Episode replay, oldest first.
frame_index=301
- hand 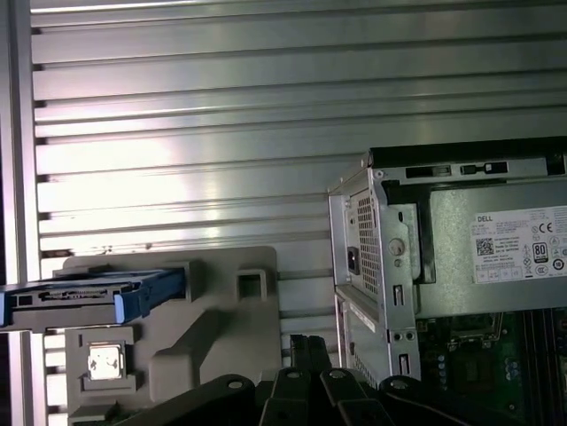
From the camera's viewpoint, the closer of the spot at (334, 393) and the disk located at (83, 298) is the spot at (334, 393).
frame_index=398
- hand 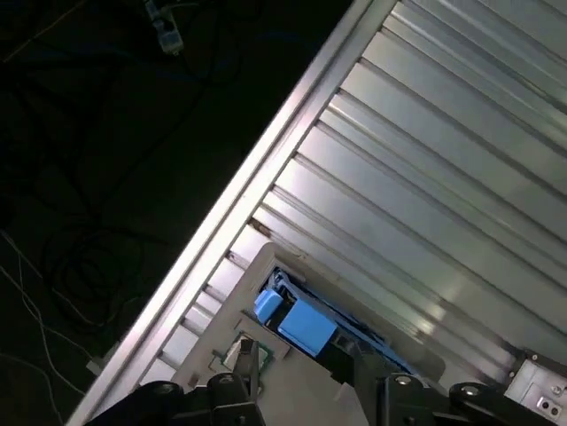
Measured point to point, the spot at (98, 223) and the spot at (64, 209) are 5.0 inches apart.
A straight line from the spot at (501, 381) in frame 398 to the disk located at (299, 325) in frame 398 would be 11.2 inches long.
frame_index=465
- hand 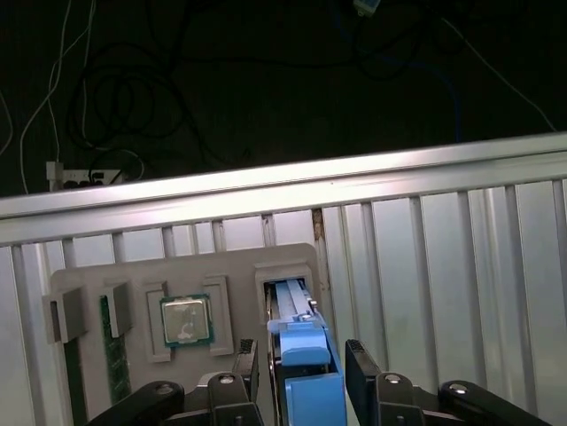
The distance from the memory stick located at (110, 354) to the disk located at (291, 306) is 6.0 inches.
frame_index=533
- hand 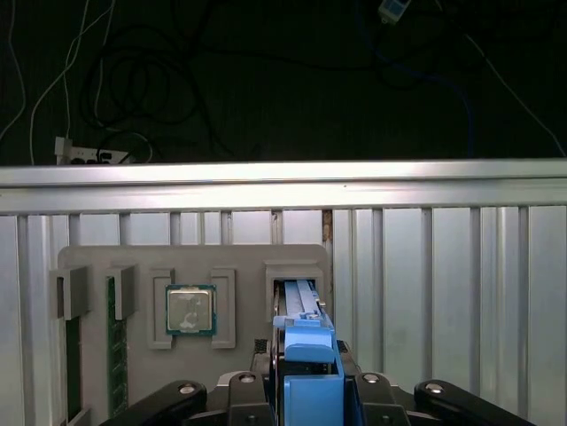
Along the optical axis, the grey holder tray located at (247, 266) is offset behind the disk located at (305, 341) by 5.5 inches.
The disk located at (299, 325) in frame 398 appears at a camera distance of 7.5 inches.
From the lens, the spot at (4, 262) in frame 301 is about 14.3 inches away.
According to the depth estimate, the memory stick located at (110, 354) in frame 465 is 9.7 inches from the camera.
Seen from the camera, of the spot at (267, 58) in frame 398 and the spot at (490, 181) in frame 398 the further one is the spot at (267, 58) in frame 398.
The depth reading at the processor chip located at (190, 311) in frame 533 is 10.1 inches.
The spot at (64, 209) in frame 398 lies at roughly 45.9 inches from the camera.
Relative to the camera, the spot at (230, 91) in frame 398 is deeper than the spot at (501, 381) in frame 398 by 33.0 inches.
